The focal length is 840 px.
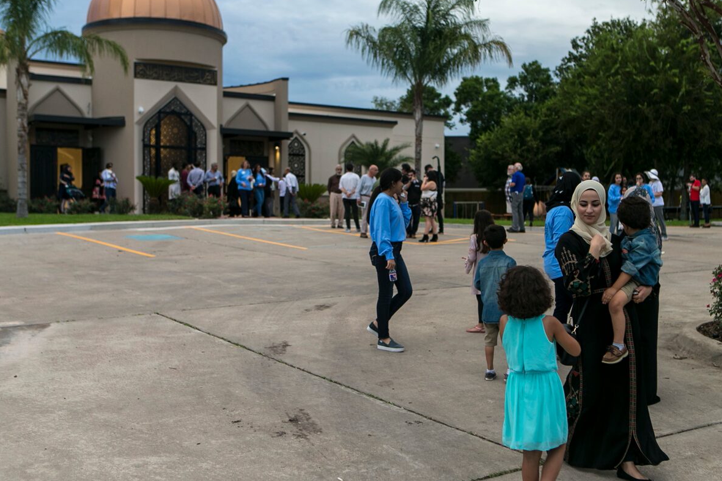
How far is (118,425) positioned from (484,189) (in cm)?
4873

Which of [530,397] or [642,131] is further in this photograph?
[642,131]

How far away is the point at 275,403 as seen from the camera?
6060 millimetres

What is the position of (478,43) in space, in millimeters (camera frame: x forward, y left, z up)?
(30346, -4268, 7154)

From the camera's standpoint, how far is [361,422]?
18.5 feet

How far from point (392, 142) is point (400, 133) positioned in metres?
0.79

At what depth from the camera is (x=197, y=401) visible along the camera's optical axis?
6063 mm

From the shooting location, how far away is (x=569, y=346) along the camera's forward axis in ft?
13.9

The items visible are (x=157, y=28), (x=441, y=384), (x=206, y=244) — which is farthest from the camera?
(x=157, y=28)

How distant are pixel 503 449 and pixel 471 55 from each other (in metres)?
26.6

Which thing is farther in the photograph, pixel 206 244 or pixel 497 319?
pixel 206 244

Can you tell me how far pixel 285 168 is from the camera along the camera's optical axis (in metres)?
35.5

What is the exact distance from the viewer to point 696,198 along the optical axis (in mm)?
24608

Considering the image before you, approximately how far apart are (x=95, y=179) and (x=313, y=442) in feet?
89.1

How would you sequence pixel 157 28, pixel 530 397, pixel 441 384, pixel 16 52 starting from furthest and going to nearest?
pixel 157 28 → pixel 16 52 → pixel 441 384 → pixel 530 397

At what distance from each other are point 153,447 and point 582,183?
3059 millimetres

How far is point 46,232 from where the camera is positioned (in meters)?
19.0

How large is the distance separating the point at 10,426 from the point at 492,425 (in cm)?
314

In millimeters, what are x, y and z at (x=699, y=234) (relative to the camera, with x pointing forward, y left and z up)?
(21587, -8847, 160)

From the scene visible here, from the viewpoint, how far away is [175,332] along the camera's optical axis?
849cm

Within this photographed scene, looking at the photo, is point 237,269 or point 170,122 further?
point 170,122

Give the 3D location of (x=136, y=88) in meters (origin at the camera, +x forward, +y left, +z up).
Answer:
(29.97, 7.95, 5.39)

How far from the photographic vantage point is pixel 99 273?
1264 centimetres
